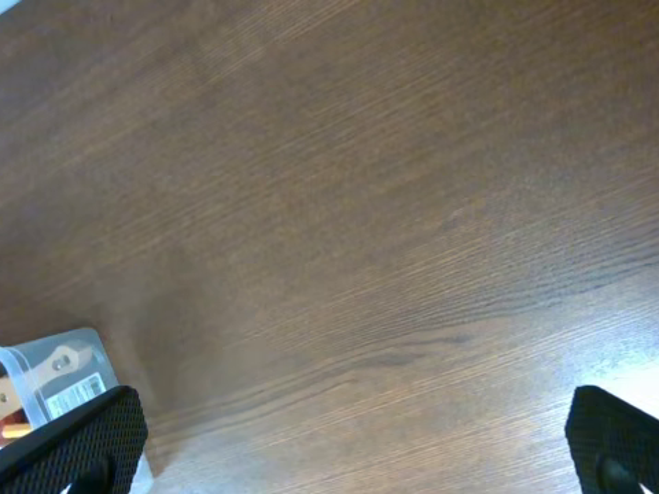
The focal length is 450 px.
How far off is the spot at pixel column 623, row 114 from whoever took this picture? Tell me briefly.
That's 309 mm.
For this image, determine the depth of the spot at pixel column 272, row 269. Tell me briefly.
Around 378 mm.
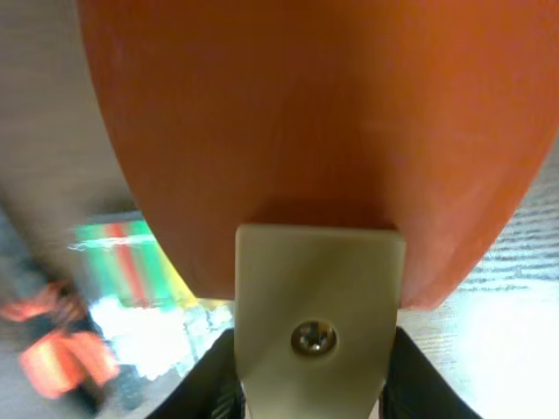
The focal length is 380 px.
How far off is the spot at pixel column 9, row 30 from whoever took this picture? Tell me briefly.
That's 192 mm.
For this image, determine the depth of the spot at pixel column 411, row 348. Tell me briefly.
Around 77 mm.
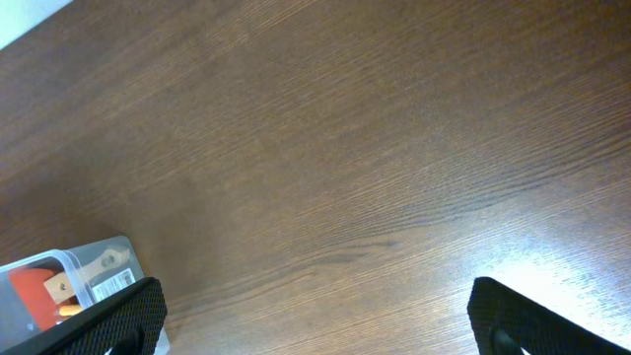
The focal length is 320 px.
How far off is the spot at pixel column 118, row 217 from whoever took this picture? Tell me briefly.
That's 410 mm.
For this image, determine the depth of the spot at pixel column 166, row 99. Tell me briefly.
Around 383 mm.
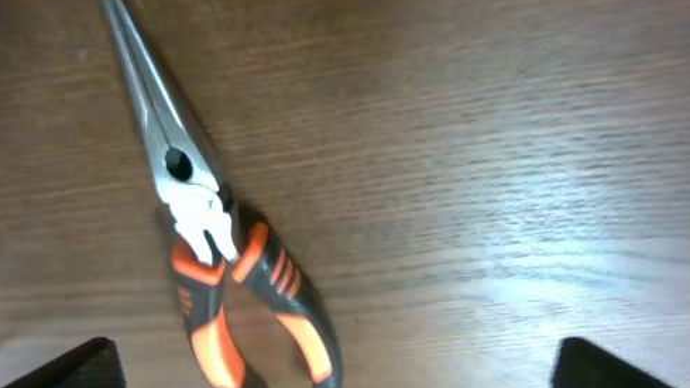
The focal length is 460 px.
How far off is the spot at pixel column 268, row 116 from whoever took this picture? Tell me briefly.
That's 137 mm.
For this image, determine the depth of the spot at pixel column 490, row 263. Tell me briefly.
Around 166 mm.
